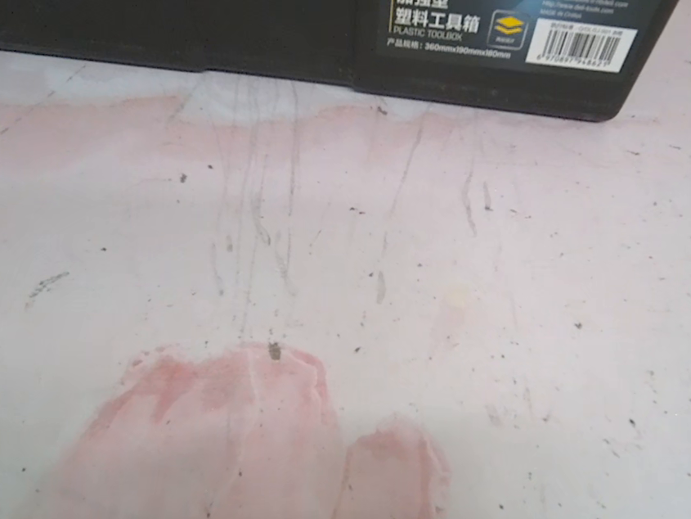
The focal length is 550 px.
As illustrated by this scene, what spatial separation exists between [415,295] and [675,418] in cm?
9.5

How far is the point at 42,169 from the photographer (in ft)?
0.771

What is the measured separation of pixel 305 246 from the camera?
214mm

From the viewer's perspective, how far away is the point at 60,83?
0.878 feet

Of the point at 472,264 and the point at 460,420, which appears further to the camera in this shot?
the point at 472,264

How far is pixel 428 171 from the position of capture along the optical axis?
240mm

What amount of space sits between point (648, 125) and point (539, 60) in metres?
0.074

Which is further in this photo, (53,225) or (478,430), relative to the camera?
(53,225)

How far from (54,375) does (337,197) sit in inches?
4.56

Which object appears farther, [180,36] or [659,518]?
[180,36]

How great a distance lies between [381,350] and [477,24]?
0.135 m

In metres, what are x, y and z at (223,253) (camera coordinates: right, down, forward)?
(-0.044, -0.002, 0.211)

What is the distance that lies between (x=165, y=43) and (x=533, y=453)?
226 mm

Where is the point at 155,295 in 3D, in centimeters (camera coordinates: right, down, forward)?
(-6.5, 1.2, 19.9)

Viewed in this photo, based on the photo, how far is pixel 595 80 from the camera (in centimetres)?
23.9

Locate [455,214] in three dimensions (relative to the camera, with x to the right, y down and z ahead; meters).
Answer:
(0.047, -0.018, 0.225)

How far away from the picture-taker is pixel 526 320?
19.5cm

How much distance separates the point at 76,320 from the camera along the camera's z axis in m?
0.193

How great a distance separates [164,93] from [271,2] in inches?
2.62

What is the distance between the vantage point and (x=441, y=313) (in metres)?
0.196

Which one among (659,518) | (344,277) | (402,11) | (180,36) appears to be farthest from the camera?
(180,36)

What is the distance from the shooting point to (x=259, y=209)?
22.4 centimetres

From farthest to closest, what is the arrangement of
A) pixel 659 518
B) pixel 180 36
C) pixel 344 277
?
pixel 180 36 > pixel 344 277 > pixel 659 518
